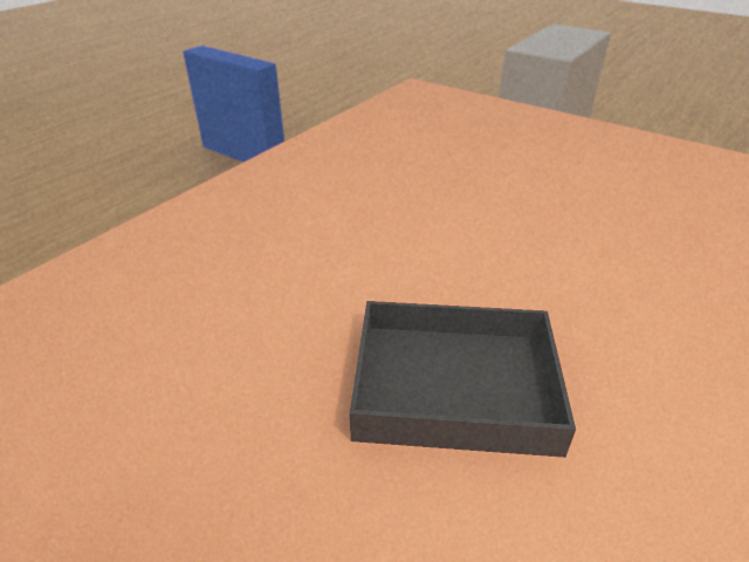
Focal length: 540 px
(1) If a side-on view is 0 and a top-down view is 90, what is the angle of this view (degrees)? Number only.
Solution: 39
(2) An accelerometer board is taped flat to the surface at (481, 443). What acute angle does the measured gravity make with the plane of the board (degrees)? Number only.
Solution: 0
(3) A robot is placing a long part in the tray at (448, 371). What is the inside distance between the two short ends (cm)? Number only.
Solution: 9.2
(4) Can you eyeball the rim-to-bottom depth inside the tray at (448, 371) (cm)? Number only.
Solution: 1.8
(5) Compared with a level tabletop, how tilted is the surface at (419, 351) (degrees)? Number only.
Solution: 0
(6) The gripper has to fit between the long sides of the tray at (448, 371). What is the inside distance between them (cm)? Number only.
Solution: 7.1
